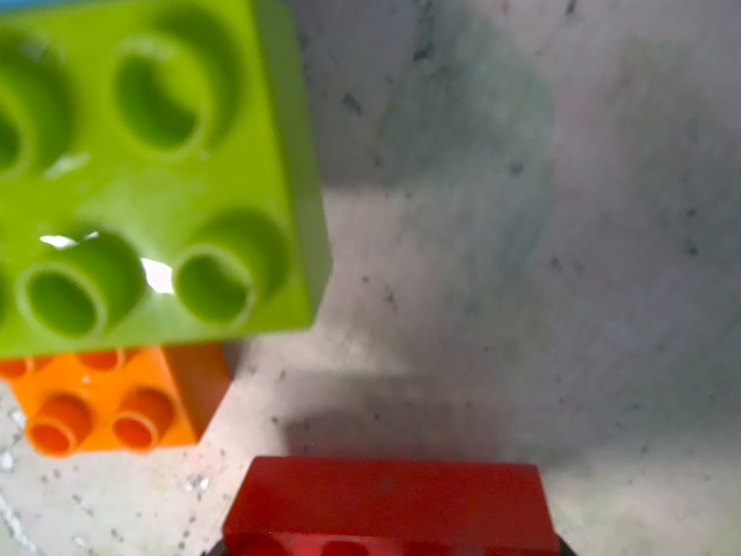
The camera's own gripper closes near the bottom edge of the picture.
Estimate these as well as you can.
Comparing distances from the fingertips to the orange brick at x=136, y=400 and to the red studded plastic brick at x=412, y=553, the shorter one belongs to the red studded plastic brick.
In the camera picture, the vertical way to aim at the lime brick at x=39, y=180 is up.
The lime brick at x=39, y=180 is positioned to the gripper's left.
